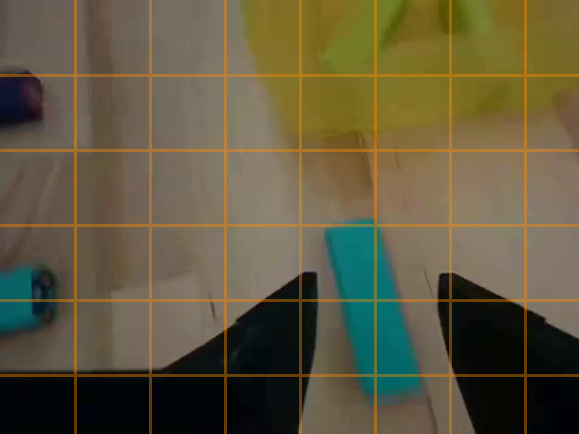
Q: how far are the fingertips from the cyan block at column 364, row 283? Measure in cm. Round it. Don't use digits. six centimetres
